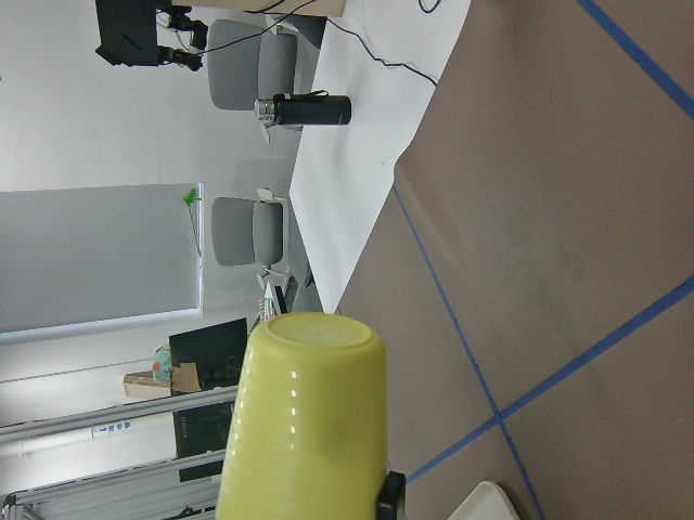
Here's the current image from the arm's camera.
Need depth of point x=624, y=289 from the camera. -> 44.2 cm
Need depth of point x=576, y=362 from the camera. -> 50.2 cm
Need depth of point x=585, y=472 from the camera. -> 50.4 cm
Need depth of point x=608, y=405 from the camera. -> 46.9 cm
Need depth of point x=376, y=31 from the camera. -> 105.9 cm
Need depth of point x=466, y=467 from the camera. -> 70.9 cm
